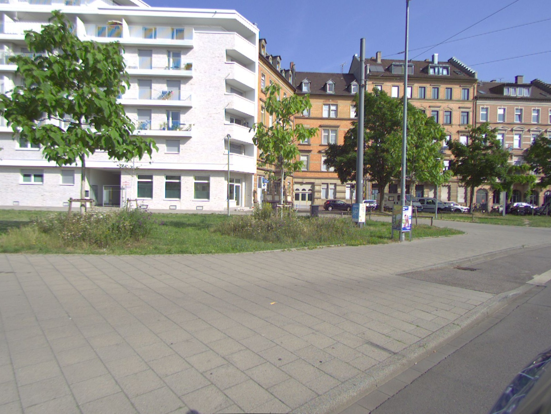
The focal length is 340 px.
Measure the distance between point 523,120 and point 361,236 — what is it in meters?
52.8

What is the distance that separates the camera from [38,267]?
18.6 feet

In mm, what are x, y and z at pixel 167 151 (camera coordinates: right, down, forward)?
(-10352, -5053, 32060)

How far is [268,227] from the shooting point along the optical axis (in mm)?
11637

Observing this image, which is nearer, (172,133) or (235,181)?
(172,133)

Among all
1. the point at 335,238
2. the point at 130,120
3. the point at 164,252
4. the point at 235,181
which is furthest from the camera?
the point at 235,181

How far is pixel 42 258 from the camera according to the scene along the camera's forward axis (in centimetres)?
639

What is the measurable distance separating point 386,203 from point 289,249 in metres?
32.5

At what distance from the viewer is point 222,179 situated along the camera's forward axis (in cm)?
3306

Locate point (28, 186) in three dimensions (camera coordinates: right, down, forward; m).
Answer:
(-23.82, -1.91, 31.54)

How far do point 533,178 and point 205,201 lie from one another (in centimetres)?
4665

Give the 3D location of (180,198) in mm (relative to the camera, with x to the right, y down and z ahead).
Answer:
(-9281, -754, 32704)

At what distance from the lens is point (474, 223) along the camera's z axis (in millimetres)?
22689

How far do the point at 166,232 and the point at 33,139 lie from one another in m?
4.91

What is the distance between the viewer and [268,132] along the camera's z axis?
11.7 m

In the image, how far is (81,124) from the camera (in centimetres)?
902

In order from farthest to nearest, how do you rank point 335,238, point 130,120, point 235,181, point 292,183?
point 292,183 → point 235,181 → point 335,238 → point 130,120

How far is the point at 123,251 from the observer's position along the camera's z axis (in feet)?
24.5

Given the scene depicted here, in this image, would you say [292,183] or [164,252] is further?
[292,183]

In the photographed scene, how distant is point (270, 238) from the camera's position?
34.8 feet

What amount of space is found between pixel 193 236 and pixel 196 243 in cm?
156

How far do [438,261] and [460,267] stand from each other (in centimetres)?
49

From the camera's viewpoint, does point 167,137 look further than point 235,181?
No
